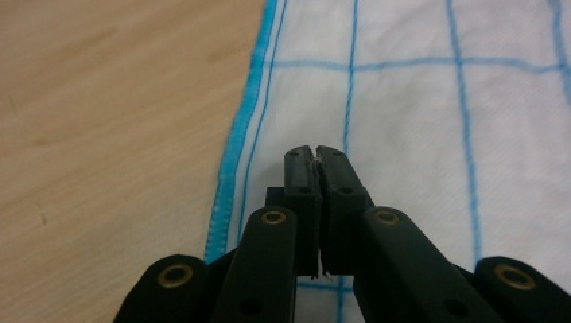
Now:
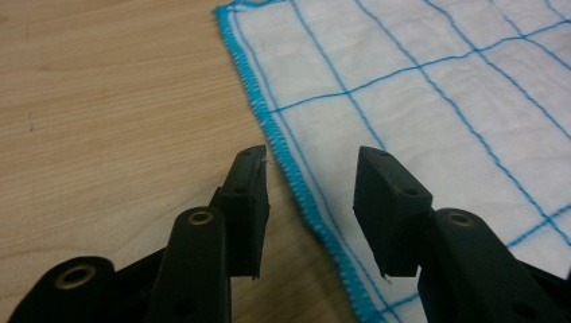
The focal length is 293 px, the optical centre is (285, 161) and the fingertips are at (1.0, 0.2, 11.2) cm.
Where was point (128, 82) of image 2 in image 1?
[131, 141]
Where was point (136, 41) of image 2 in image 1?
[128, 85]
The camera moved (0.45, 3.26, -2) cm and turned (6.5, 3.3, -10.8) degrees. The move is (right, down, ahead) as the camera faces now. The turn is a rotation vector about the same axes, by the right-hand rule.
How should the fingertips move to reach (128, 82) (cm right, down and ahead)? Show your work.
Same point in image 1: (131, 141)
Lens distortion: small
Without the rotation = (131, 141) rotated by (-6.5, -3.3, 10.8) degrees = (114, 143)
Shift in y = 143 - 82 = 61 px
Pixels from centre = 143 - 161 = -18 px
Depth = (focal length · move down - pixels from centre · move ahead) / shift = (293 · 3.26 - (-18) · (-2)) / 61 = (955.18 - 36) / 61 = 919.18 / 61 = 15.1 cm
Right of the camera = (x - centre x) · depth / focal length = (128 - 285) · 15.1 / 293 = -8.1 cm
Down from the camera = (y - centre y) · depth / focal length = (82 - 161) · 15.1 / 293 = -4.1 cm
From the fingertips = (right, down, depth) - fingertips = (-8.1, -4.1, 15.1) - (1.0, 0.2, 11.2) = (-9.1, -4.3, 3.9) cm
Between the fingers? no
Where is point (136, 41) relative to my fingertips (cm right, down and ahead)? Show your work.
Same point in image 1: (128, 85)
Lens distortion: small
Without the rotation = (128, 85) rotated by (-6.5, -3.3, 10.8) degrees = (125, 88)
Shift in y = 88 - 41 = 47 px
Pixels from centre = 88 - 161 = -73 px
Depth = (focal length · move down - pixels from centre · move ahead) / shift = (293 · 3.26 - (-73) · (-2)) / 47 = (955.18 - 146) / 47 = 809.18 / 47 = 17.2 cm
Right of the camera ≈ -8.8 cm
Down from the camera ≈ -7.2 cm
From the fingertips = (right, down, depth) - fingertips = (-8.8, -7.2, 17.2) - (1.0, 0.2, 11.2) = (-9.8, -7.4, 6.0) cm
Between the fingers? no
